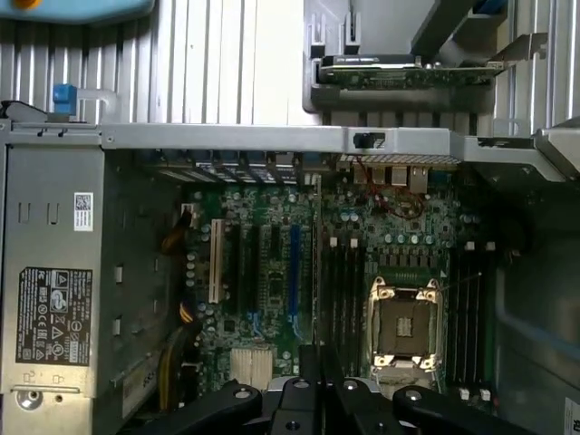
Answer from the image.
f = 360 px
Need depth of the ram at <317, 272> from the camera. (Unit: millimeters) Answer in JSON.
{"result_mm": 362}
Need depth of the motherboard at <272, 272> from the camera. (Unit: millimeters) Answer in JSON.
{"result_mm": 378}
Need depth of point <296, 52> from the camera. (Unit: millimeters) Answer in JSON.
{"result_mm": 398}
